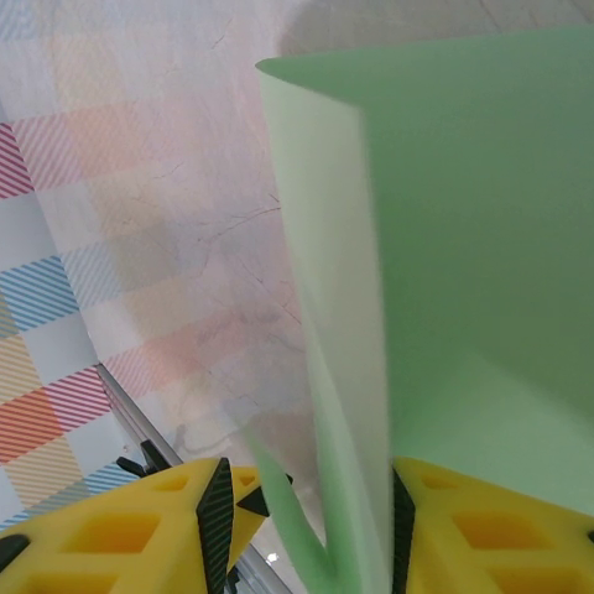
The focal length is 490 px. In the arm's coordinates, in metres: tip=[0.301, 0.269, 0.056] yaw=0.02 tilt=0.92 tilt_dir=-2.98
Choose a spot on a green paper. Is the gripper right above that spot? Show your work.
Green paper: pixel (482, 188)
Where the gripper would land: (435, 393)
Error right in the picture ≈ 0.001 m
Error up in the picture ≈ 0.049 m
Picture right, in the arm's axes = (cos(yaw), sin(yaw)) = (cos(0.02), sin(0.02)) = (1.000, 0.020)
Picture up, in the arm's axes = (-sin(yaw), cos(yaw)) = (-0.020, 1.000)
Move = error right * picture right + error up * picture up = 0.001 * (1.000, 0.020) + 0.049 * (-0.020, 1.000) = (0.000, 0.049) m
Target = tip + move = (0.301, 0.269) + (0.000, 0.049) = (0.301, 0.318) m
Length of the move = sqrt(0.000^2 + 0.049^2) = 0.049 m
Lined up (within 0.02 m)? 0.049 >= 0.02, so no
